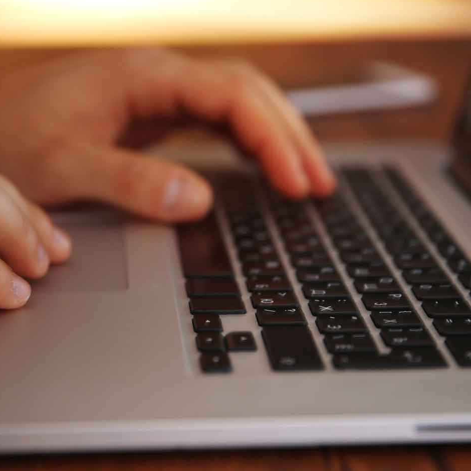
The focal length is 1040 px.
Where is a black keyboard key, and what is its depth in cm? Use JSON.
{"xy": [392, 359], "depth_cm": 30.4}
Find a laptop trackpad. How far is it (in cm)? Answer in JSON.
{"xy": [86, 254], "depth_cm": 37.4}
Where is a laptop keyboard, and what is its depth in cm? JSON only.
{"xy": [350, 290], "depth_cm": 34.6}
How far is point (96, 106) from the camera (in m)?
0.467
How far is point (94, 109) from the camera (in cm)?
46.7
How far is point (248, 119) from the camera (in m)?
0.453
